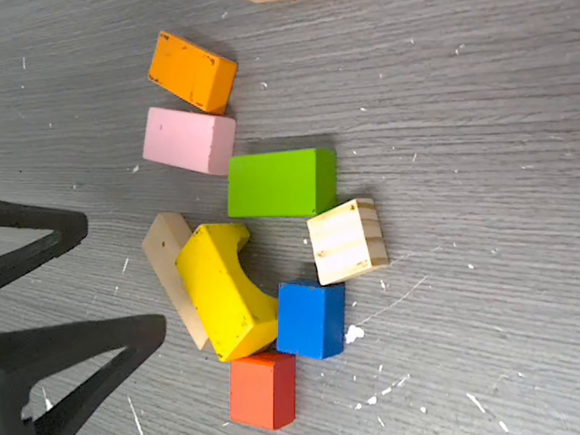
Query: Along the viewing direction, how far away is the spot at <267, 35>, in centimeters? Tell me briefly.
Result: The spot at <267, 35> sits 30.2 cm from the camera.
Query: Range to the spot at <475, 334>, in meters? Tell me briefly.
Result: The camera is separated from the spot at <475, 334> by 0.217 m.
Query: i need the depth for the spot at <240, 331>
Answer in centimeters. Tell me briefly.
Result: The camera is separated from the spot at <240, 331> by 27.3 cm.
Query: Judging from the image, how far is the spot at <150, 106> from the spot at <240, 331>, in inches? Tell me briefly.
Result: Measured in 3D, the distance from the spot at <150, 106> to the spot at <240, 331> is 5.7 in.
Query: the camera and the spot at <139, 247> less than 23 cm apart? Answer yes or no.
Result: no
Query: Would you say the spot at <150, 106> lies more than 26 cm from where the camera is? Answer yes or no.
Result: yes
